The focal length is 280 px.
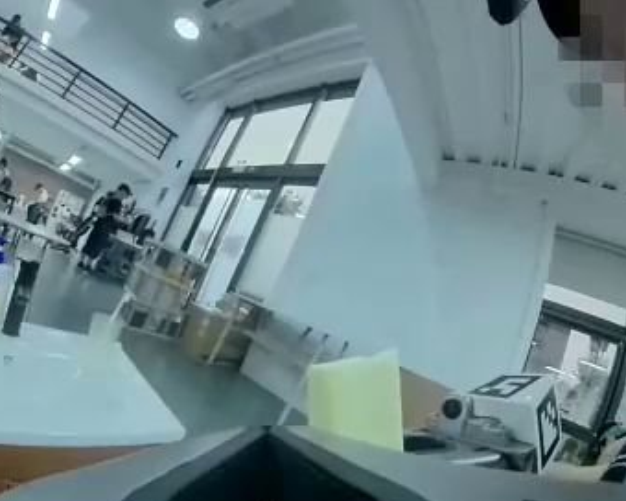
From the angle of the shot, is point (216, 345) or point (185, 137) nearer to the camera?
point (216, 345)

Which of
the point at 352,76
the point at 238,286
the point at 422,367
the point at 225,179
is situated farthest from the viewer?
the point at 225,179

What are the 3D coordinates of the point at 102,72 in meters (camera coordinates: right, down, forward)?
(-3.877, -3.684, 4.111)

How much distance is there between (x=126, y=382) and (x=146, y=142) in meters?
6.29

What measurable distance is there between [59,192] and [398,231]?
594.8 cm

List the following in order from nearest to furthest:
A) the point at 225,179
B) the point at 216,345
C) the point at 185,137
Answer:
the point at 216,345
the point at 225,179
the point at 185,137

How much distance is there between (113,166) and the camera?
15.949ft

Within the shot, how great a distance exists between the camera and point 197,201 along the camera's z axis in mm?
4851

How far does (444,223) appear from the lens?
8.254ft

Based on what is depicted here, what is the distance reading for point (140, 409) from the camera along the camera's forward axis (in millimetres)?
404

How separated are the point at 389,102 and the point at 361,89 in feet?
1.88

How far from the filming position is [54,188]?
158.59 inches

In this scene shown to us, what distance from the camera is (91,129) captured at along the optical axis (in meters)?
4.24

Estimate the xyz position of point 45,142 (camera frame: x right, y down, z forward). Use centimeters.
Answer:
(-485.2, -227.1, 369.2)

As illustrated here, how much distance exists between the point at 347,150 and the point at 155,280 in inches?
103.42

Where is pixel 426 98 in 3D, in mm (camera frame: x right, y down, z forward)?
(846, -1114, 1948)

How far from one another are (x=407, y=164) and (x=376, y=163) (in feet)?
1.15

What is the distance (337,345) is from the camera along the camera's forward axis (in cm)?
222.7

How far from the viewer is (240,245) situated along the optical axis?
13.034 feet

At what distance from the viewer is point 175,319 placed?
8.192 feet

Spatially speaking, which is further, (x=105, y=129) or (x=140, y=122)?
(x=140, y=122)

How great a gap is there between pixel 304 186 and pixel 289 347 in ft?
7.57

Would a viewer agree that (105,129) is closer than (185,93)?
Yes
